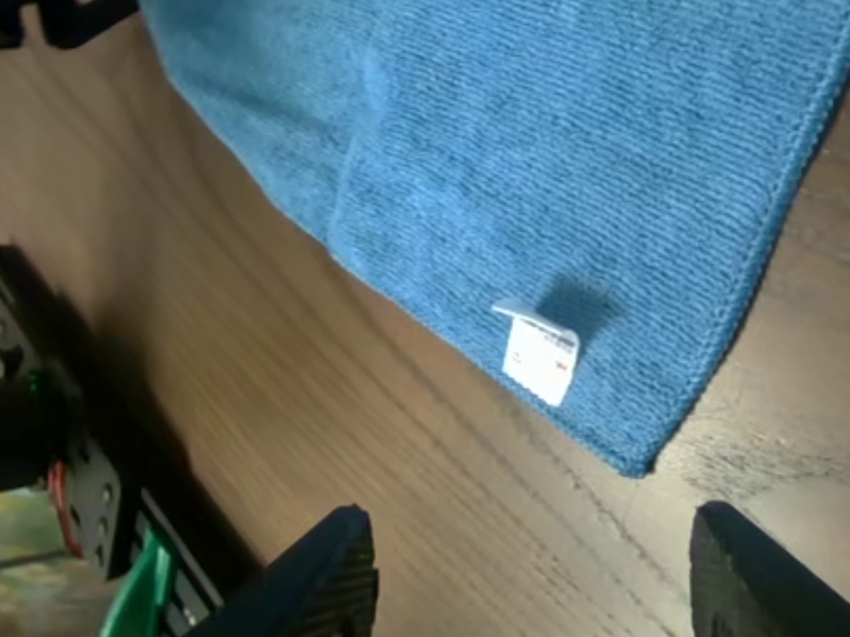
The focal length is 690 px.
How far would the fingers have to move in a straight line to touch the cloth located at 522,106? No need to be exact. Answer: Approximately 13 centimetres.
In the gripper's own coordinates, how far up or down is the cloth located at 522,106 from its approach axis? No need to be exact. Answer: 4 centimetres up.
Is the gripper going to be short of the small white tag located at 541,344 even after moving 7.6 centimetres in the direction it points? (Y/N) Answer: Y
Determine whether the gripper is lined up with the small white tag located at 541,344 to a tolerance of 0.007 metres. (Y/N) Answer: N
